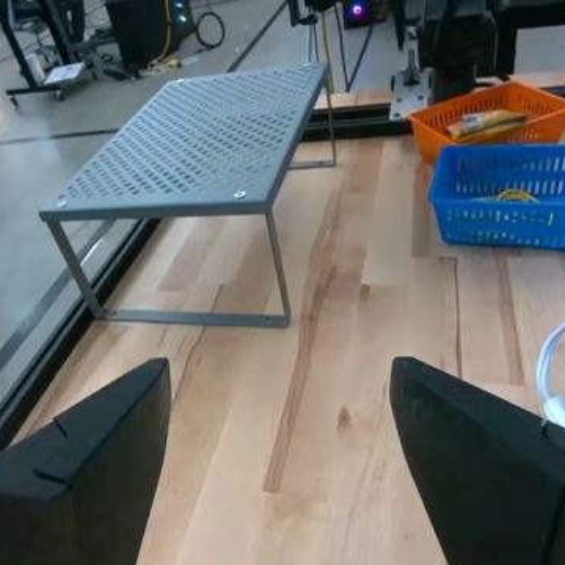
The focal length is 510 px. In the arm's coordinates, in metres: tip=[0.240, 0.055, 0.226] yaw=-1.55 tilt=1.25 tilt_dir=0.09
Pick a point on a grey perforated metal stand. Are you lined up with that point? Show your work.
Grey perforated metal stand: at (193, 162)
Spot straight below the gripper: below the picture
Error right in the picture ≈ -0.075 m
Error up in the picture ≈ 0.363 m
Picture right, in the arm's axes = (cos(yaw), sin(yaw)) = (cos(-1.55), sin(-1.55)) = (0.021, -1.000)
Picture up, in the arm's axes = (-sin(yaw), cos(yaw)) = (1.000, 0.021)
Move = error right × picture right + error up × picture up = -0.075 × (0.021, -1.000) + 0.363 × (1.000, 0.021) = (0.361, 0.083) m
Goal = tip + move = (0.240, 0.055) + (0.361, 0.083) = (0.601, 0.138) m
Distance to move = √(0.361² + 0.083²) = 0.370 m
Lined up (within 0.02 m)? 0.370 ≥ 0.02, so no
